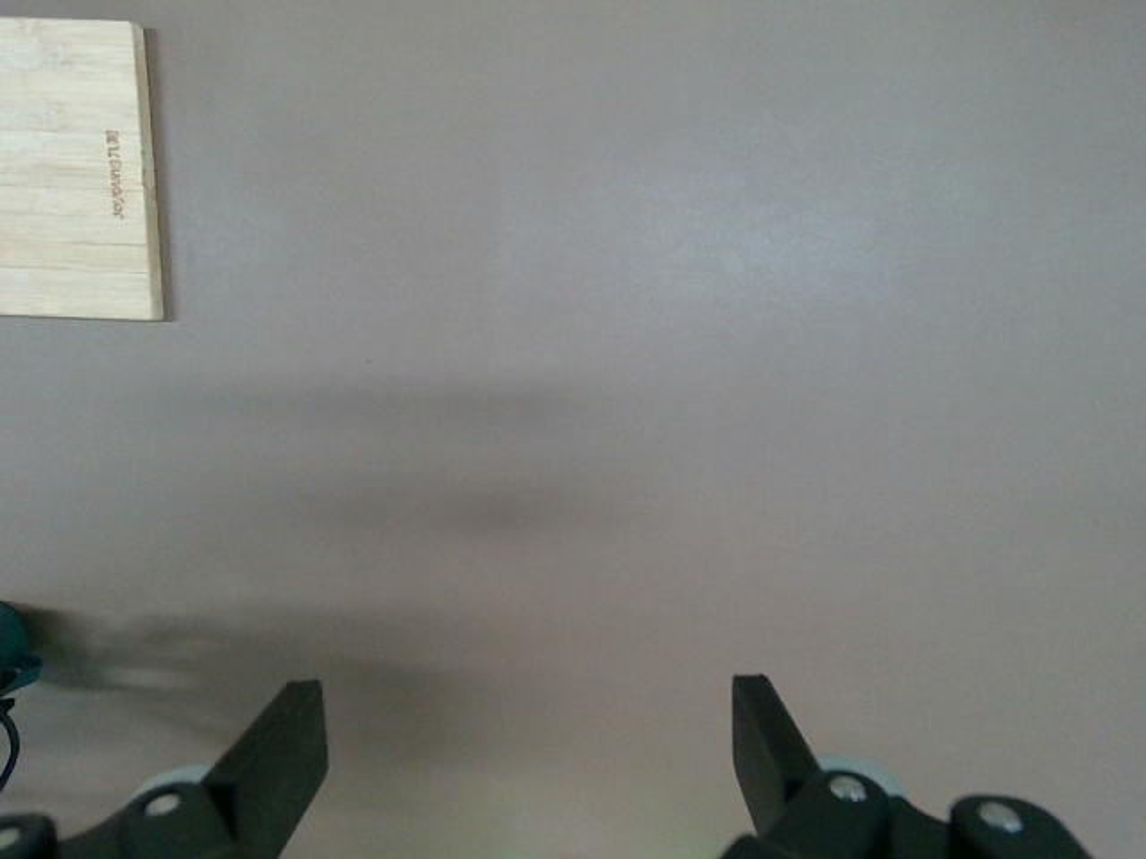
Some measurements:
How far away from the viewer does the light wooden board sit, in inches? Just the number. 23.3
